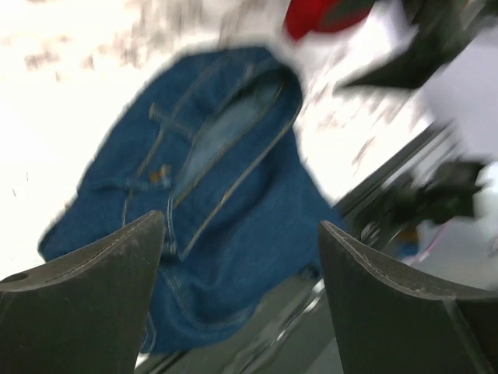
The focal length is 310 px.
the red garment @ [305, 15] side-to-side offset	right 7.4 cm
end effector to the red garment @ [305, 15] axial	32.6 cm
